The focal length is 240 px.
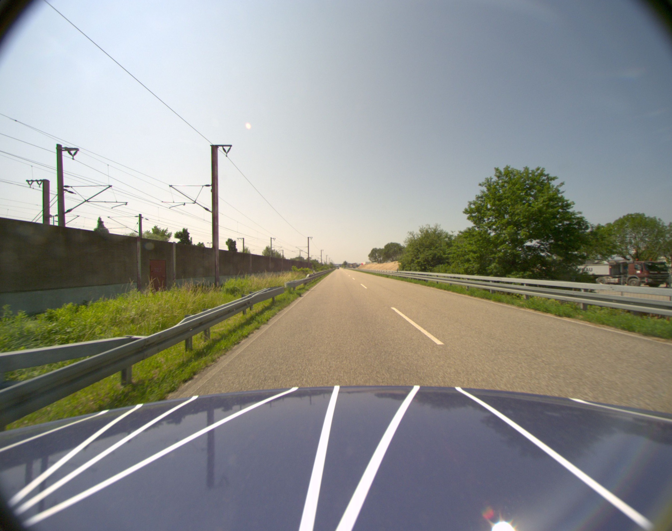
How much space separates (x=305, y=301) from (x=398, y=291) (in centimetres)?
549

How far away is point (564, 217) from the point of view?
1265 centimetres

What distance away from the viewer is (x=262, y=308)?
1028 cm

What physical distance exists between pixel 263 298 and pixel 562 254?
16042mm

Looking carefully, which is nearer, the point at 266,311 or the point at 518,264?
the point at 266,311

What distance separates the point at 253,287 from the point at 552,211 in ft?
56.4

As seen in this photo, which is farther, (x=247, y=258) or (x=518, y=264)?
(x=247, y=258)

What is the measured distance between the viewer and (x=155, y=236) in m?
79.6

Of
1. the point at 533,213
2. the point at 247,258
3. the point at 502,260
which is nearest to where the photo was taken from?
the point at 533,213

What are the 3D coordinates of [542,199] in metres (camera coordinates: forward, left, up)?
(12.28, -10.68, 3.57)

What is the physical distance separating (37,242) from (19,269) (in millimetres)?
1000

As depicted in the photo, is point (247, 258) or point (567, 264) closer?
point (567, 264)

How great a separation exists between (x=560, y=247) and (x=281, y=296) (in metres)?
15.8

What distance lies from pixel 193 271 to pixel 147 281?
3822 mm

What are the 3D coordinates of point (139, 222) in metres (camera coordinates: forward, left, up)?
(29.19, 24.47, 5.61)

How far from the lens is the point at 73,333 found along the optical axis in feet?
18.1

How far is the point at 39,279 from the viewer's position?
7780 millimetres

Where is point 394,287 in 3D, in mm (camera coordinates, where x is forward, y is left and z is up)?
(15986, -3906, -1288)

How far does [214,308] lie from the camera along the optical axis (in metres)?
9.89

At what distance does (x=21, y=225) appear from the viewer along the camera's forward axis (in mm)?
7359

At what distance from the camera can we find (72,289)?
8.74 m

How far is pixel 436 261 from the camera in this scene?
2607 centimetres

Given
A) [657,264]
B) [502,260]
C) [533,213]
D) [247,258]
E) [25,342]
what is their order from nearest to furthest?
[25,342], [533,213], [502,260], [247,258], [657,264]
